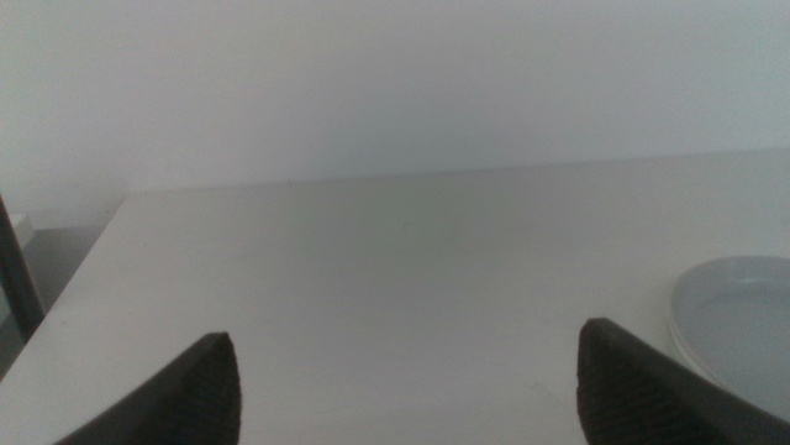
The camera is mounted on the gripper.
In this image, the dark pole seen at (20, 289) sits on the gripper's left.
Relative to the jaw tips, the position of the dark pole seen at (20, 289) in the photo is higher.
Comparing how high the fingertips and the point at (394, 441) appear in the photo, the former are higher.
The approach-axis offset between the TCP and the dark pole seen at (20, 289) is 10.8 inches.
